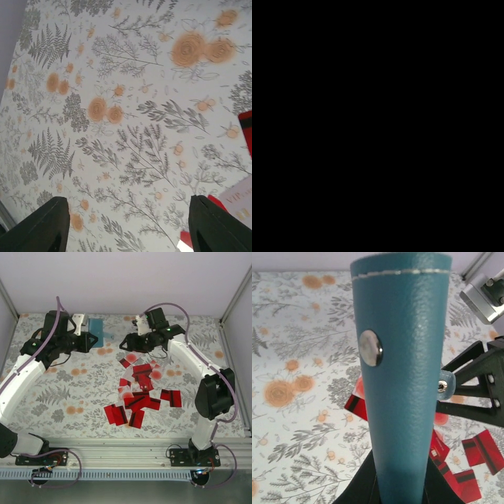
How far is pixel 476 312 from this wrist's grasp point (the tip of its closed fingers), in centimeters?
16.0

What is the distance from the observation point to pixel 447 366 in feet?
0.823

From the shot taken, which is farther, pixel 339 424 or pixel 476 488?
pixel 476 488

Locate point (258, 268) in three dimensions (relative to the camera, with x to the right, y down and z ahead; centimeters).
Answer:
(-23.6, -21.7, 46.4)

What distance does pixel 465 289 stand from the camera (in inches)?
7.50

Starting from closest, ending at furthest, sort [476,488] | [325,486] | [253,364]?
[325,486] < [253,364] < [476,488]

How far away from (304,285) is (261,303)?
0.102m

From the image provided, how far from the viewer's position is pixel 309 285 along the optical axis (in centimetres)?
49.8

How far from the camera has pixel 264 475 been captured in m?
0.326

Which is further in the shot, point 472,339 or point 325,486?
point 472,339

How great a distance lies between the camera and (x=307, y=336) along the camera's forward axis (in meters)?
0.443

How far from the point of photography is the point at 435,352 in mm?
41

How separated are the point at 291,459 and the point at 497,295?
1.106 feet

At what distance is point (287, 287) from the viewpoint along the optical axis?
0.476 m

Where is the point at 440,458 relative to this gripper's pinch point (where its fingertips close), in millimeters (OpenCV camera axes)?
(111, 120, 331)

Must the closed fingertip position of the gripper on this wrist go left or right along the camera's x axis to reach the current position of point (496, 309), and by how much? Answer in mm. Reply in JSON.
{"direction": "right", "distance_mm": 92}

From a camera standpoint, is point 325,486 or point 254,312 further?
point 254,312

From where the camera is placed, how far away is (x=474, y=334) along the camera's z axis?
0.637 m

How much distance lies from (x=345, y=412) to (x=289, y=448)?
0.338 feet

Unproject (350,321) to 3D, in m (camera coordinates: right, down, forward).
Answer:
(-0.059, -0.121, 0.495)

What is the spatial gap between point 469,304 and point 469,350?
2.39 inches

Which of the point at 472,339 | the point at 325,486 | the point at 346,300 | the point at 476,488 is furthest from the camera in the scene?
the point at 472,339

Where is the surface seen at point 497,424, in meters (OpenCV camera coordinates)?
(0.099, 0.039, 0.181)

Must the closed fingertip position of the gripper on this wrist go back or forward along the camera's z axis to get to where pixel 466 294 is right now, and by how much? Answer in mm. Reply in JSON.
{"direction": "forward", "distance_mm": 95}

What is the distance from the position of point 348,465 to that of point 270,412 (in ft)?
0.480

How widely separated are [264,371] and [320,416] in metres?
0.116

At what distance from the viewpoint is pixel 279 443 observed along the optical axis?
0.348 m
